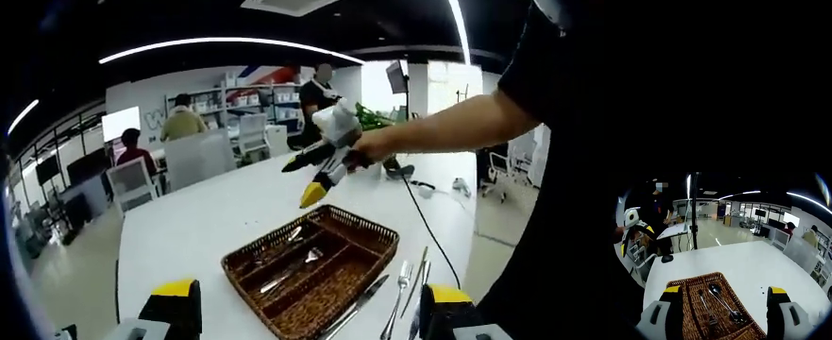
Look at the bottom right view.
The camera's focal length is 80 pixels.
Q1. How far is the spot at [705, 303] from me, looking through this camera?
A1. Around 24.0 cm

Q2. Range to the spoon at [723, 303]?
A2. Around 24.9 cm

Q3. Distance of the spot at [689, 243] from the lens?
A3. Around 267.3 cm

Q4. When you look at this photo, can you tell me which of the two, the spot at [779, 214] or the fork at [703, 302], is positioned farther away from the camera that took it?
A4. The spot at [779, 214]

Q5. Measure the straight-line distance from the spoon at [723, 303] to the fork at [703, 302].
A5. Around 7.3 cm

Q6. So is the basket at [693, 287] further from the camera than 20 cm, would you say? (Y/N)
A6. Y

Q7. Tell me how far into the scene the spot at [749, 192] sits, measured from the camera.
A7. Around 304.2 cm

